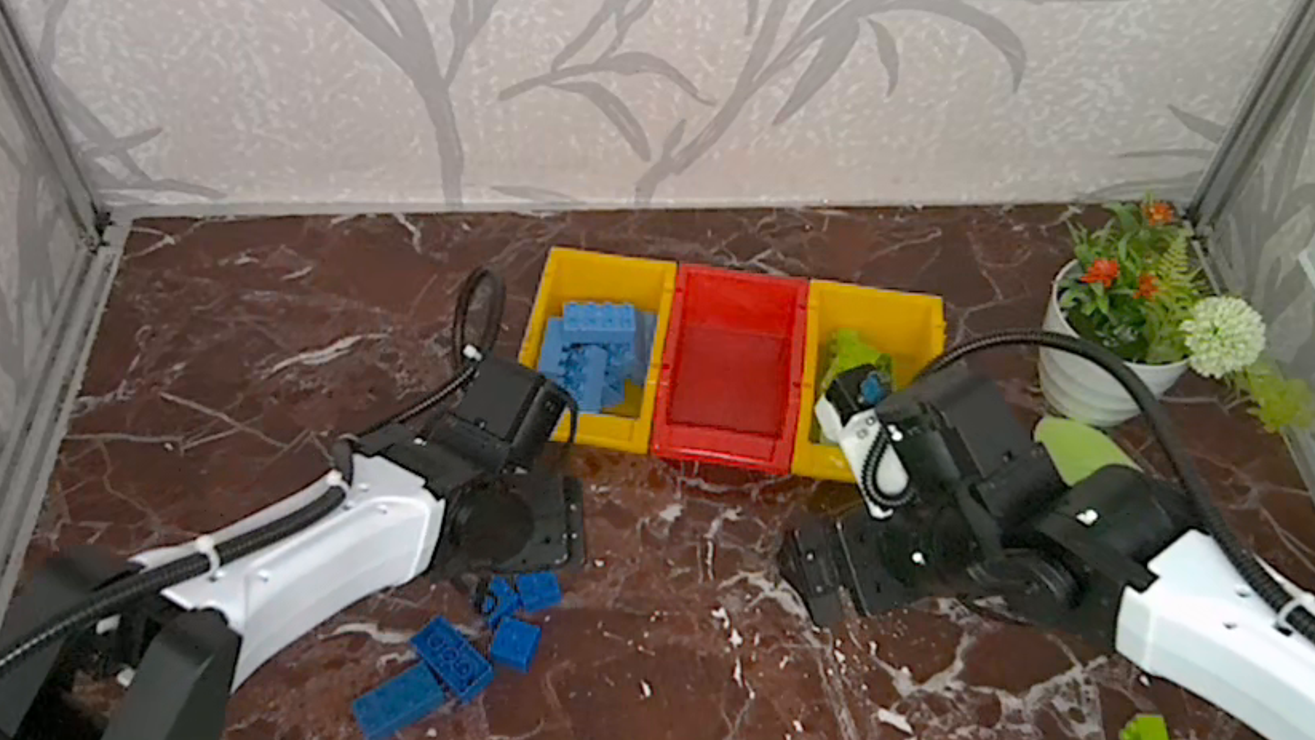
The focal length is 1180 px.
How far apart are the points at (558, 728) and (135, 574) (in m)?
0.474
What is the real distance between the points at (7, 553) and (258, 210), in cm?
42.2
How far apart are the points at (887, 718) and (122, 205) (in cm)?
91.8
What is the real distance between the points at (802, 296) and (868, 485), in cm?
36.8
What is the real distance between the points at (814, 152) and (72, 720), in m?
0.919
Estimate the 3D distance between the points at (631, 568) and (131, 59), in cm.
67.4
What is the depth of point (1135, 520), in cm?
56.6
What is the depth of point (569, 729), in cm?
89.2
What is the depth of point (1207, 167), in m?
1.230
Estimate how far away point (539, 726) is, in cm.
89.3
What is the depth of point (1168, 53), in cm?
113.2
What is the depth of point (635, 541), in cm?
99.2
